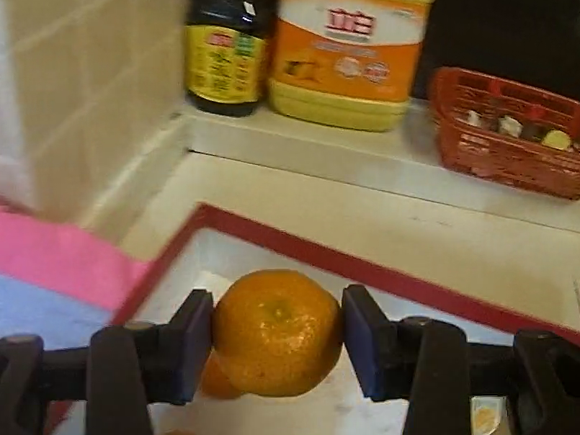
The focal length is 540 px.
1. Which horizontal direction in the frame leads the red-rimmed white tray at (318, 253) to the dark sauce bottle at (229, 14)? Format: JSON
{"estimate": "left"}
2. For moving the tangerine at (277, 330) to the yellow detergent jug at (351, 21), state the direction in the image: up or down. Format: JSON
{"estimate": "up"}
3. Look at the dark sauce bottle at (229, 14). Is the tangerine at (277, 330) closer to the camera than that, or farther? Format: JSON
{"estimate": "closer"}
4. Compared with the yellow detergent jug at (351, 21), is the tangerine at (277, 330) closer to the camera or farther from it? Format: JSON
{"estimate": "closer"}
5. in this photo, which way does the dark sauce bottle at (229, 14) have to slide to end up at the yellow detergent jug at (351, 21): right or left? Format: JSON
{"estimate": "right"}
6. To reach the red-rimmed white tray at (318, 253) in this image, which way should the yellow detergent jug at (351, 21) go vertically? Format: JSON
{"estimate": "down"}
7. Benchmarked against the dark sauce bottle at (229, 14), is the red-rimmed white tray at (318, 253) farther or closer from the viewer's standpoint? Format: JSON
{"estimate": "closer"}
